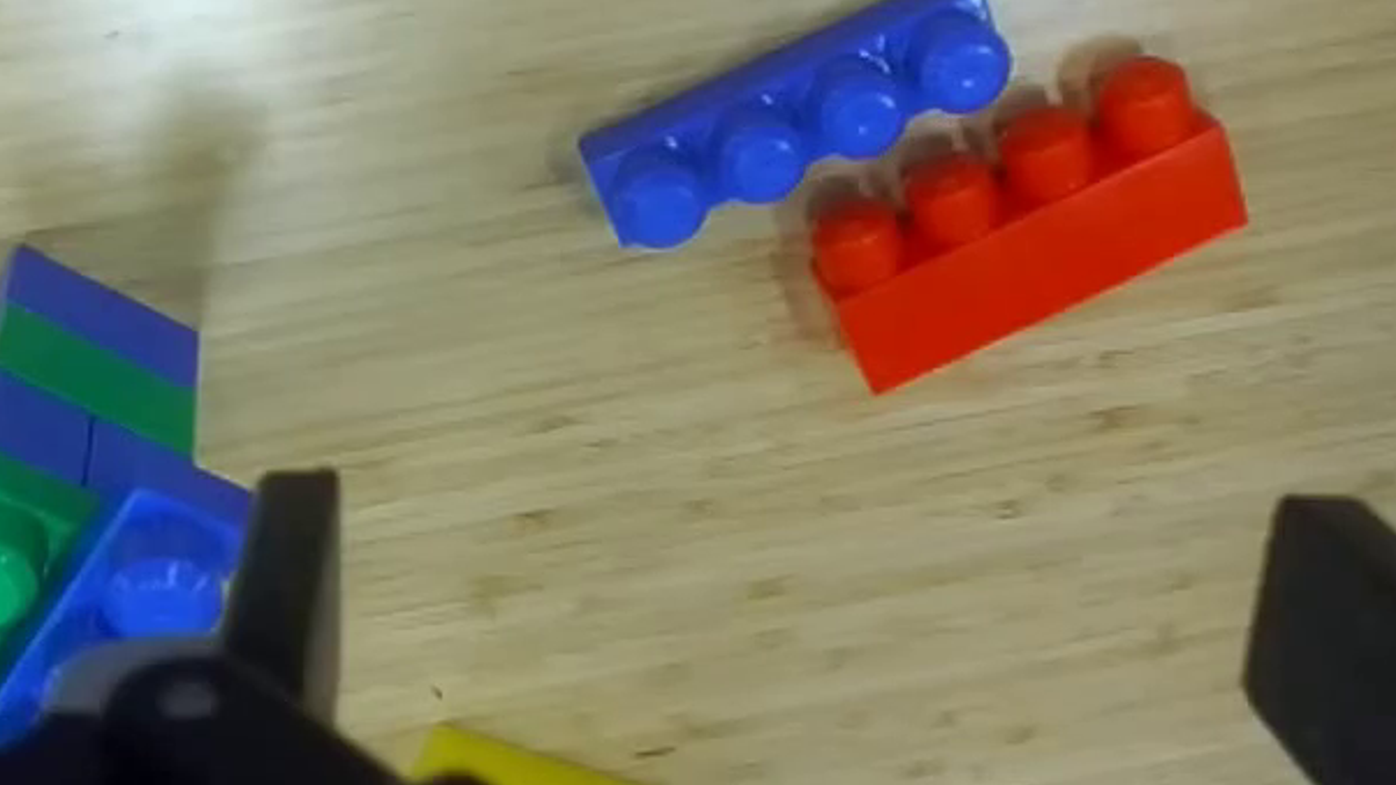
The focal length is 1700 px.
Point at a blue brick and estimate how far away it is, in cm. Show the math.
Position in the image: (820, 103)
Opposite edges: (602, 204), (993, 25)
Apparent span = √((993 − 602)² + (204 − 25)²) = 430 px
Physical span ≈ 12.3 cm
Distance = focal length × physical span ÷ apparent span = 1700 × 12.3 ÷ 430 = 48.6 cm
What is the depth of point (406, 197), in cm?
52.5
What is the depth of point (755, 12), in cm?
51.0
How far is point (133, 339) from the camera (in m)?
0.503
